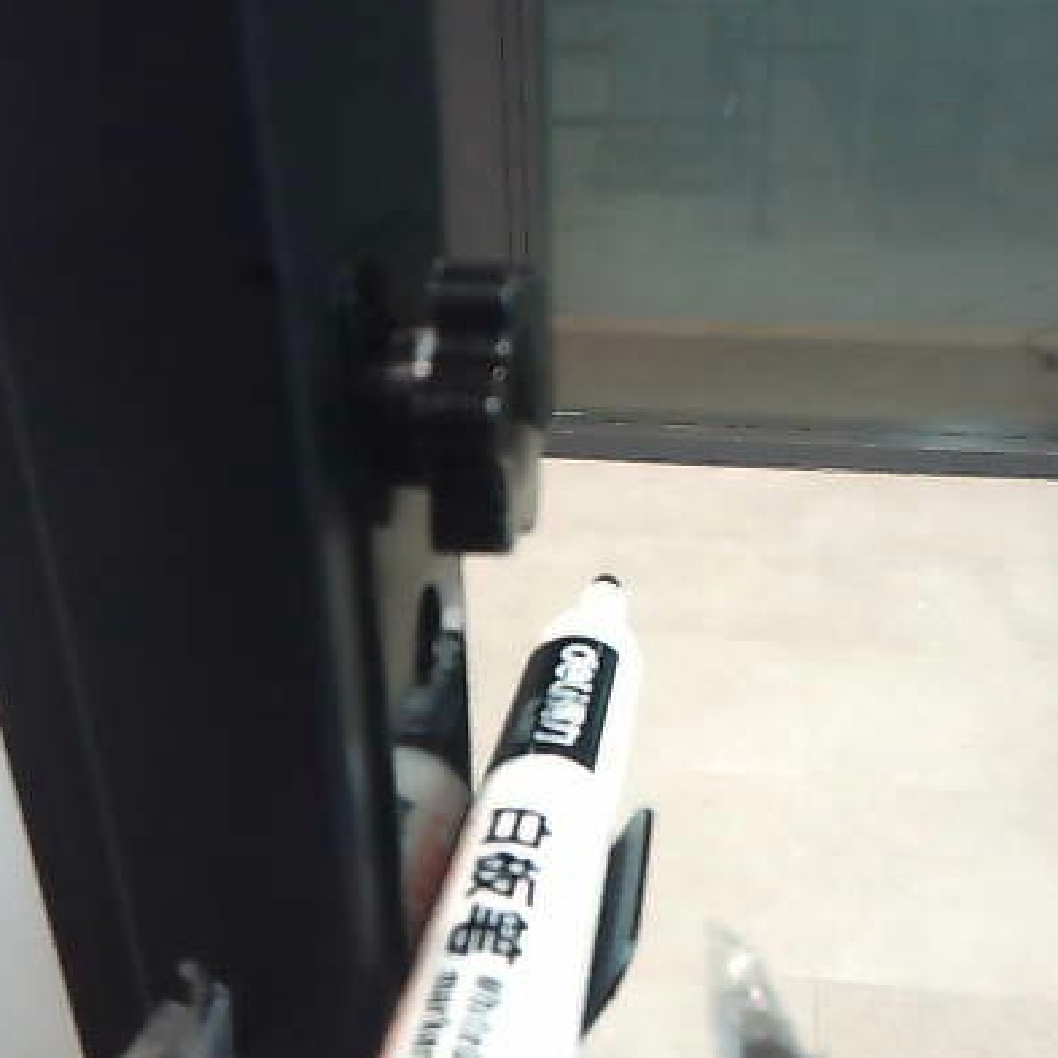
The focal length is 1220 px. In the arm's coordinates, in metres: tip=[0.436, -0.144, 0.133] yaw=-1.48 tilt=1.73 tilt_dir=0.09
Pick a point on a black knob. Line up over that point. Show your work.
Black knob: at (461, 378)
Spot straight below the gripper: (475, 1035)
Offset right in the picture ~ -0.001 m
Offset up in the picture ~ 0.014 m
Picture right, in the arm's axes = (cos(yaw), sin(yaw)) = (cos(-1.48), sin(-1.48)) = (0.091, -0.996)
Picture up, in the arm's axes = (-sin(yaw), cos(yaw)) = (0.996, 0.091)
Move = offset right * picture right + offset up * picture up = -0.001 * (0.091, -0.996) + 0.014 * (0.996, 0.091) = (0.014, 0.002) m
Goal = tip + move = (0.436, -0.144) + (0.014, 0.002) = (0.450, -0.142) m
Length of the move = sqrt(0.014**2 + 0.002**2) = 0.014 m
Lined up before moving (within 0.02 m)? 0.014 < 0.02, so yes
